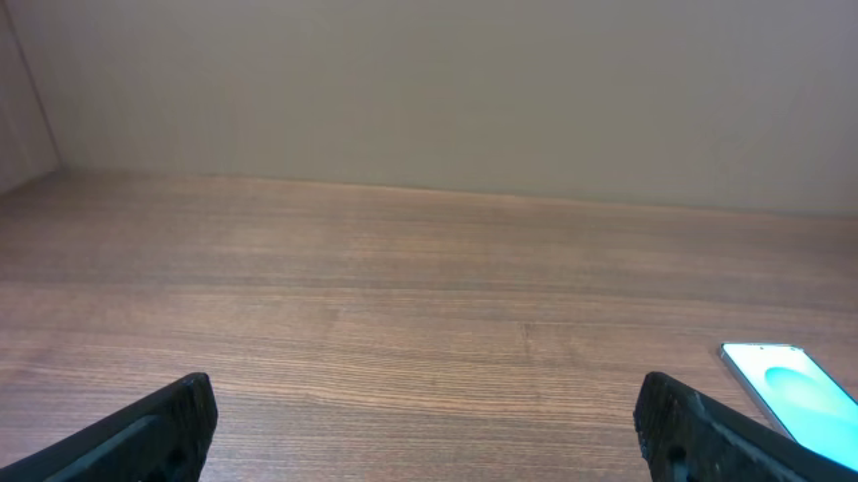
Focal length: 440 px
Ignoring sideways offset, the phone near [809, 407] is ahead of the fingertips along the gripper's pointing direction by 6.1 inches.
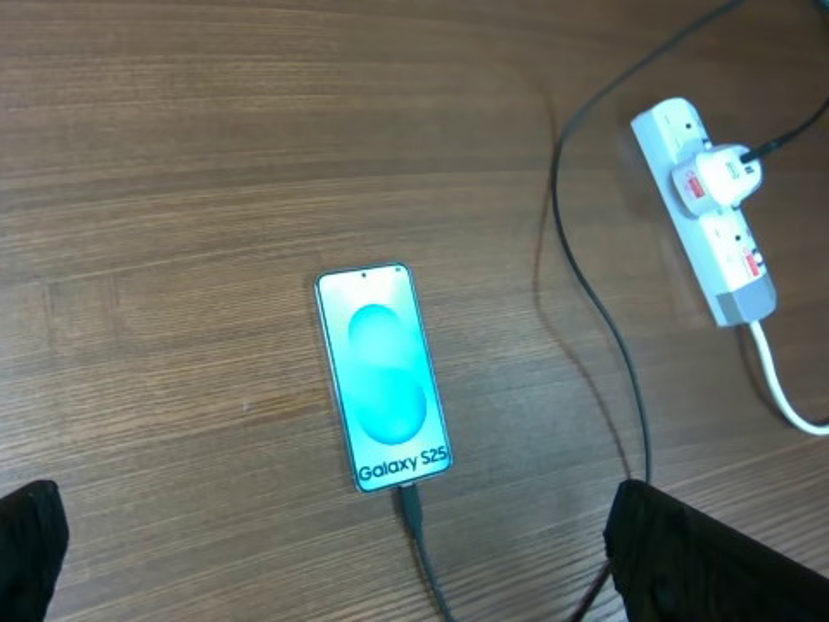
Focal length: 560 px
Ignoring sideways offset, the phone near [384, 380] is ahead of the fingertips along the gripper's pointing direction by 9.7 inches.
